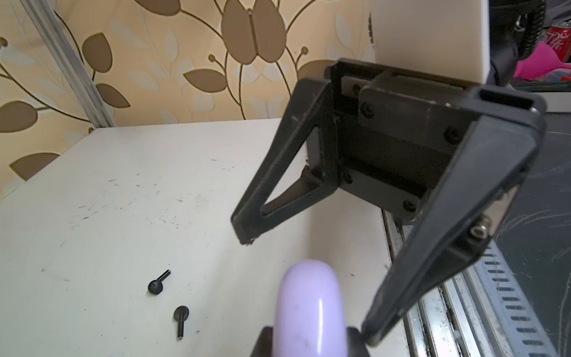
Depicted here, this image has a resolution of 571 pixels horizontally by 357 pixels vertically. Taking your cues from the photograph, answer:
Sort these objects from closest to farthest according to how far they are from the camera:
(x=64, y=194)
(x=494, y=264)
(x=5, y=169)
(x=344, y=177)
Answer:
1. (x=344, y=177)
2. (x=494, y=264)
3. (x=64, y=194)
4. (x=5, y=169)

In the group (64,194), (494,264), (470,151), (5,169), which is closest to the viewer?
(470,151)

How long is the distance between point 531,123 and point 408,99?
0.043 meters

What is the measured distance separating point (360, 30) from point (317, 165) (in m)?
0.572

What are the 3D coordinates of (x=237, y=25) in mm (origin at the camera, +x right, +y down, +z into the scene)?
(-105, -328, 650)

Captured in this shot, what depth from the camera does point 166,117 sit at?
0.815 meters

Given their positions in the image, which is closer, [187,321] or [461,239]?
[461,239]

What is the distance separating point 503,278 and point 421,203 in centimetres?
25.0

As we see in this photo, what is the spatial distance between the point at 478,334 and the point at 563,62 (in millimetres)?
700

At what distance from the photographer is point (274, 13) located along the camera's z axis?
2.042ft

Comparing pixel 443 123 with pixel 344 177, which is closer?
pixel 443 123

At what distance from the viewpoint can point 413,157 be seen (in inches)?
5.21

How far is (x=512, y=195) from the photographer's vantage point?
0.094 meters

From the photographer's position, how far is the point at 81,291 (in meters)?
0.370

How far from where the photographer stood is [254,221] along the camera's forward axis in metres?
0.121

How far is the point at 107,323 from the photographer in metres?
0.328

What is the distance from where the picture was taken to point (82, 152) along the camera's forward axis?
684 millimetres

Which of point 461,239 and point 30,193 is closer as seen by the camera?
point 461,239

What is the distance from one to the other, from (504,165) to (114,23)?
0.839 metres

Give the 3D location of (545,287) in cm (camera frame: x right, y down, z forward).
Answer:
(28.5, 11.1, 26.6)

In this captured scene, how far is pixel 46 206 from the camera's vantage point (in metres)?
0.532

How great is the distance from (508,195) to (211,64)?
725mm

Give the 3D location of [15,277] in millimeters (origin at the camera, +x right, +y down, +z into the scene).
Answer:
(-370, 129, 408)
